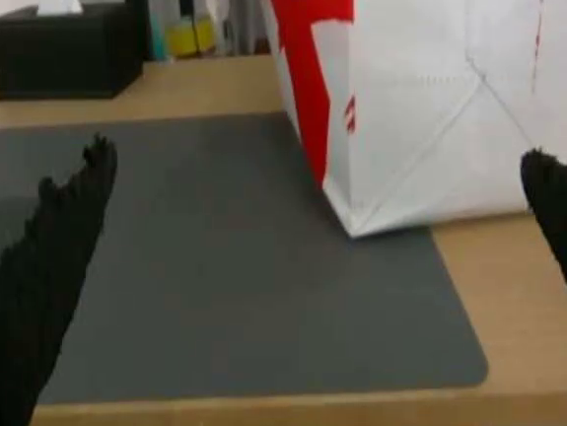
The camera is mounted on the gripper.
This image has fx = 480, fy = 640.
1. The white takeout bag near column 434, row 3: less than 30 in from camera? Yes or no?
yes
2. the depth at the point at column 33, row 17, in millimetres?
about 711 mm
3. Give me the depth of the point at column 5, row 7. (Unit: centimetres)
about 86.1 cm
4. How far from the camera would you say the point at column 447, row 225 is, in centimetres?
about 42.1 cm
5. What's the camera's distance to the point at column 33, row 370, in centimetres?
about 8.7 cm
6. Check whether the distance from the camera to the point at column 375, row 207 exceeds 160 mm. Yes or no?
yes
